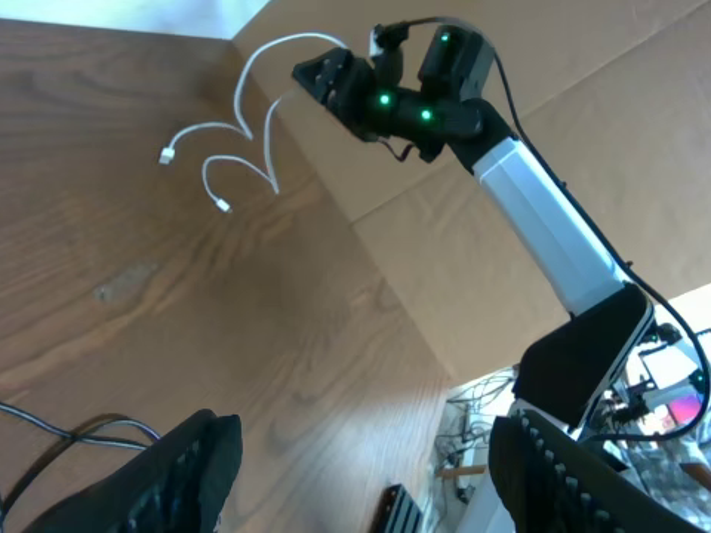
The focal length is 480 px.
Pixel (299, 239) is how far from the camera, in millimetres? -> 791 mm
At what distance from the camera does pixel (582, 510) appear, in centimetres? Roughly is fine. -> 7 cm
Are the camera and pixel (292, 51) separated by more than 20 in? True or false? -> True
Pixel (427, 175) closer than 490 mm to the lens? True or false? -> False
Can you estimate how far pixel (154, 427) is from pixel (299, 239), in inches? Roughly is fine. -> 16 in
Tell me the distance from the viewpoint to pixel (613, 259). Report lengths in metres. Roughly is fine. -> 0.42 m
